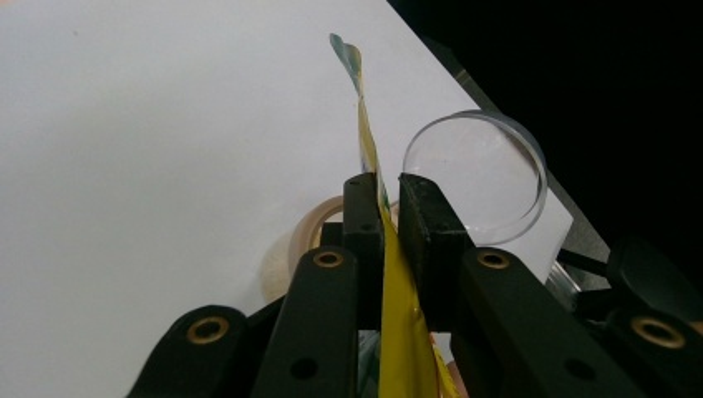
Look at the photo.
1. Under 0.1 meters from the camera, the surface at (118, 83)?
No
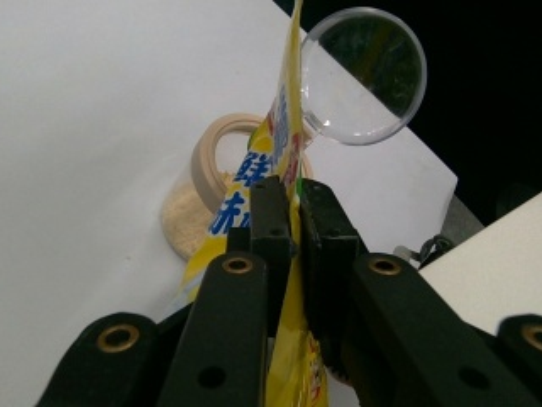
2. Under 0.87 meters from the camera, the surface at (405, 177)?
Yes
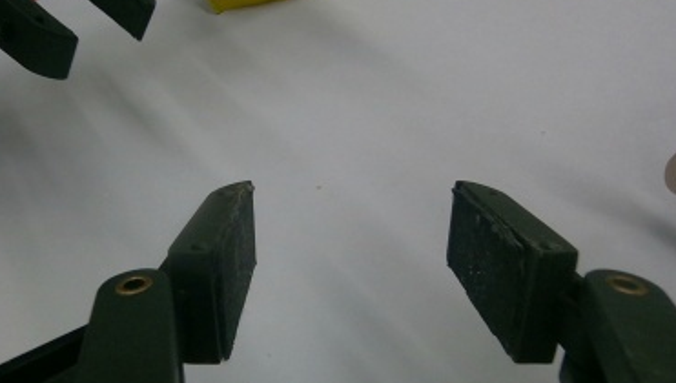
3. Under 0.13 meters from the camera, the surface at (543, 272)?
Yes
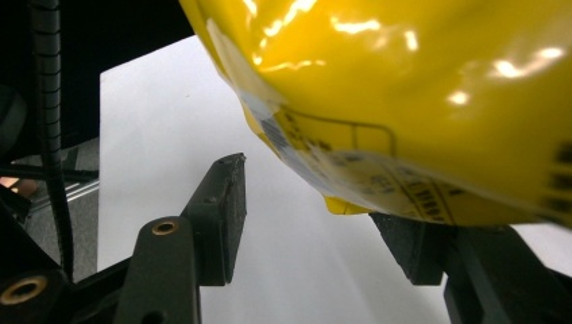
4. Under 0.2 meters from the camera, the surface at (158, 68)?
No
